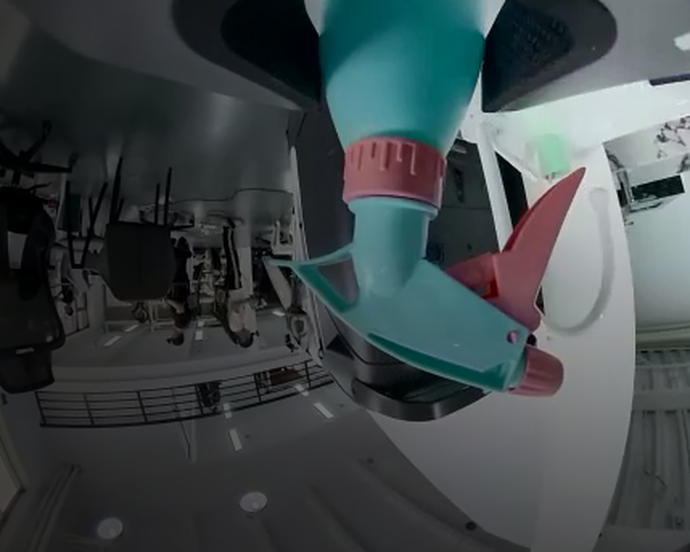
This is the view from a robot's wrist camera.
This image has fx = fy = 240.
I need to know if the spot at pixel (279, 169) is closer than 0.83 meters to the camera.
No.
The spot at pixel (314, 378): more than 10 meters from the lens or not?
No.
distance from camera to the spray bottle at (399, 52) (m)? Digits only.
0.05
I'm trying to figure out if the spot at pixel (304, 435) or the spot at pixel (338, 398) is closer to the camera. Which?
spot at pixel (304, 435)
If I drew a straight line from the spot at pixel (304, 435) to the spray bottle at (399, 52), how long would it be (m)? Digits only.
7.47
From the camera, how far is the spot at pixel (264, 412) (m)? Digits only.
6.84
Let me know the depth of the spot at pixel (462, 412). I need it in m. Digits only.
1.74
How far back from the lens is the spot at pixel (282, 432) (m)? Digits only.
6.25
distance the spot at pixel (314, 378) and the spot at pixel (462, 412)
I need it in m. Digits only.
5.51
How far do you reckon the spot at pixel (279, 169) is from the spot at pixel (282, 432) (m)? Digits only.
6.84
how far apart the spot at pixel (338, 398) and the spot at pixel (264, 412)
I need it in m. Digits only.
2.35
